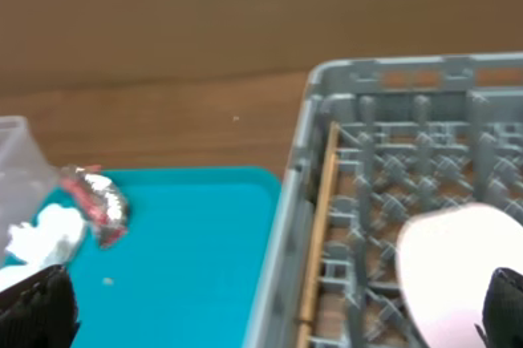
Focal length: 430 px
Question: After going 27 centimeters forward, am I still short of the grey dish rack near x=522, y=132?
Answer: yes

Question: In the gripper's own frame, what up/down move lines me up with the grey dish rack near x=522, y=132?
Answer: down by 0.115 meters

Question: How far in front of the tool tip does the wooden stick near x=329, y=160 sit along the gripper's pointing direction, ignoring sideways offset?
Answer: 0.336 meters

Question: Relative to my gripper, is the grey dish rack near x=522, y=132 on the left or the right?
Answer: right

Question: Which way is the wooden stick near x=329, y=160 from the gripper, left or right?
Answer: right

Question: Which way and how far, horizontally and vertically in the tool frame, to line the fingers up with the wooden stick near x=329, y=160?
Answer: right by 0.053 meters / down by 0.147 meters

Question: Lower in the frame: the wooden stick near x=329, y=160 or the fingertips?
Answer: the fingertips

